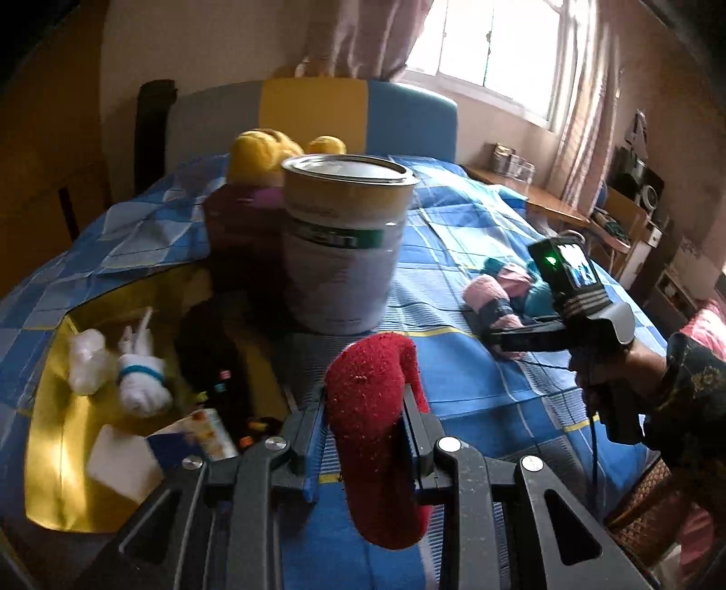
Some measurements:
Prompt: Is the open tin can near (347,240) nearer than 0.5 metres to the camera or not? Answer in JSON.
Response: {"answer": true}

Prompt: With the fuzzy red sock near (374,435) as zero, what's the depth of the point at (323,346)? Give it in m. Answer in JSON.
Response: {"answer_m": 0.186}

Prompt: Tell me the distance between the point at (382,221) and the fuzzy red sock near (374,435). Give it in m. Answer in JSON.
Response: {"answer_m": 0.175}

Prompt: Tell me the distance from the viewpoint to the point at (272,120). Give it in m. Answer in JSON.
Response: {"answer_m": 0.736}

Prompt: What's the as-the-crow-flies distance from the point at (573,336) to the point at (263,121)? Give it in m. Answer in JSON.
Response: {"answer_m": 1.005}

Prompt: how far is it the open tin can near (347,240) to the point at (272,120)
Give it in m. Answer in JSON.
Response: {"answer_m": 0.841}

